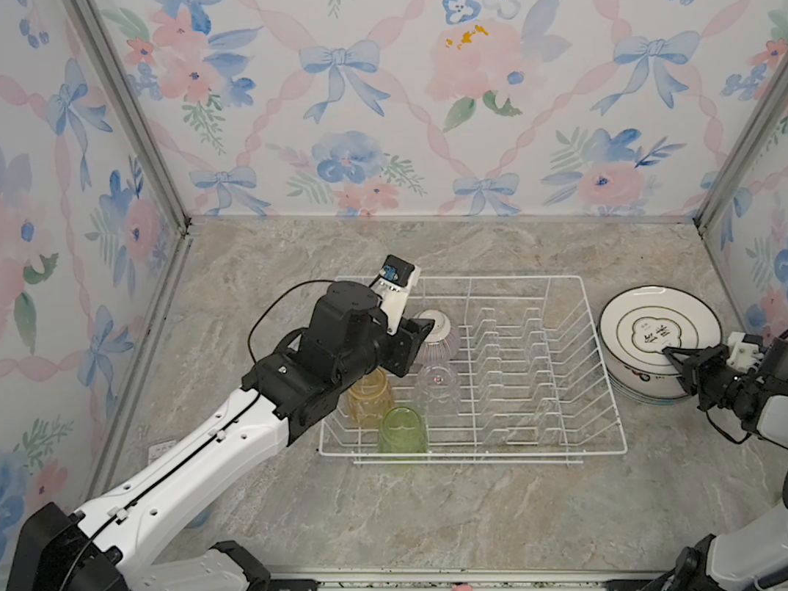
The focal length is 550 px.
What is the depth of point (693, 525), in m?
0.83
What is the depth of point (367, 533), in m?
0.82
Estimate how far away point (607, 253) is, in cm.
117.7
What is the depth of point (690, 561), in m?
0.69
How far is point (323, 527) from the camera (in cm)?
82.5
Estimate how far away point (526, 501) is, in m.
0.85
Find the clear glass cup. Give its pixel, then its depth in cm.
(437, 385), 85.4 cm
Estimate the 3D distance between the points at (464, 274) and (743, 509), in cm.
61.6
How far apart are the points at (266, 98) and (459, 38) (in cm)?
37.7
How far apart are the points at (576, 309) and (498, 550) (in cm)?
41.8
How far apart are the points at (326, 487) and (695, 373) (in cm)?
60.0
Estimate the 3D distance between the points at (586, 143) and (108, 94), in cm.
91.2
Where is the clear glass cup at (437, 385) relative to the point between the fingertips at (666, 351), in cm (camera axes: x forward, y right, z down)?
-9.5, -40.1, 4.1
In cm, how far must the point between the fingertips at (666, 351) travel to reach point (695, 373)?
10.3
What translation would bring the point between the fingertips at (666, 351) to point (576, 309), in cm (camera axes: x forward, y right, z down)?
2.5, -14.9, -7.1
